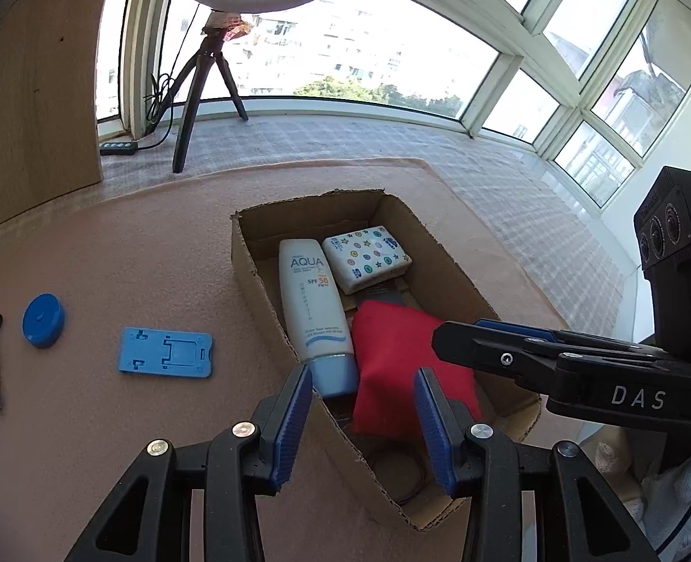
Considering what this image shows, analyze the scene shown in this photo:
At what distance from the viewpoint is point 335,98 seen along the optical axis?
0.573 meters

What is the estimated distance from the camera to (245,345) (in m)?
0.223

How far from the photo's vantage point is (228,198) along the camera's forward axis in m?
0.317

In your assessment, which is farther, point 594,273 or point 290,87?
point 594,273

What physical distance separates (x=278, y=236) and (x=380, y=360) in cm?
14.4

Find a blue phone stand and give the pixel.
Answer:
[165,352]

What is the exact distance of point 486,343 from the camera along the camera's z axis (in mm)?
116

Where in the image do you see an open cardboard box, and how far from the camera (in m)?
(249, 258), 0.194 m

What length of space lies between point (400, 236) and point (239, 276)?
0.162 meters

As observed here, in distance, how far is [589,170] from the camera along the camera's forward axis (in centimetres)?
106.4

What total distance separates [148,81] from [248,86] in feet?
0.672

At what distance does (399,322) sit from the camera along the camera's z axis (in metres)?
0.225

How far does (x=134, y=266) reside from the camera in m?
0.230

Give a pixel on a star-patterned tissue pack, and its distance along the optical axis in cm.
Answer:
(366, 256), 27.0 cm

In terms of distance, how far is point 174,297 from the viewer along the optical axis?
8.93 inches

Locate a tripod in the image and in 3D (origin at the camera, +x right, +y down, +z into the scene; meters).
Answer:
(201, 83), at (-0.185, -0.250, 0.287)

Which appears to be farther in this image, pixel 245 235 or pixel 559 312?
pixel 559 312

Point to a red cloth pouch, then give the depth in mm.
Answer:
(391, 366), 187 mm

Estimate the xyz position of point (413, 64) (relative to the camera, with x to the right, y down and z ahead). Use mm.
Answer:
(153, -526, 574)

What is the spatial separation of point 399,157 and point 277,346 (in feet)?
1.437

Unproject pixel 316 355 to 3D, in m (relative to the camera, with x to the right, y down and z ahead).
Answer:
(-0.020, 0.051, 0.202)

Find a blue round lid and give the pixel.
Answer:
[43, 320]

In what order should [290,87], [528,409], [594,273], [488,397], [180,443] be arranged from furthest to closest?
[594,273] → [290,87] → [488,397] → [528,409] → [180,443]
